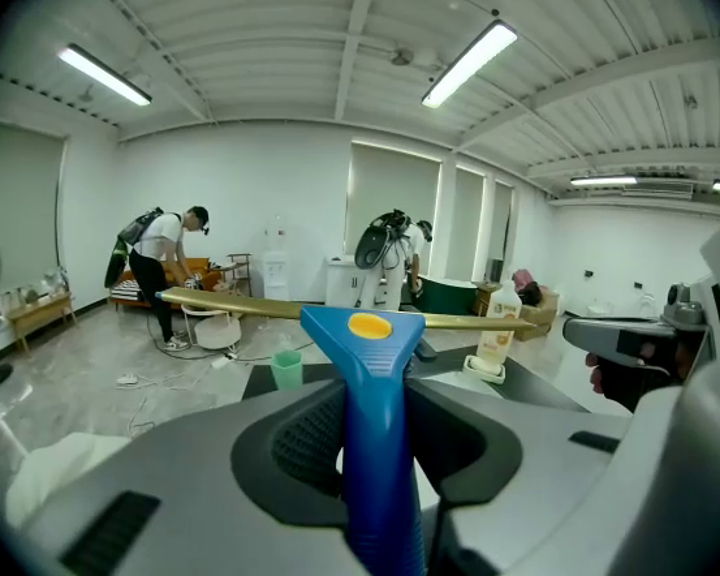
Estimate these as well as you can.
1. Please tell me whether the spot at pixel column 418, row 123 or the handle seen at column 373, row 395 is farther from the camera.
The spot at pixel column 418, row 123.
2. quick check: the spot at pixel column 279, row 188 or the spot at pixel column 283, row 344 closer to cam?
The spot at pixel column 283, row 344.
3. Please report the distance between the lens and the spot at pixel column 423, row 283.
2.76 metres.
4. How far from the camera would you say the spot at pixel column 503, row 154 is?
2.74 metres.
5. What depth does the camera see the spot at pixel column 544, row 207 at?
3.53 metres.
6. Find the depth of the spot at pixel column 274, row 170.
2.41 metres.
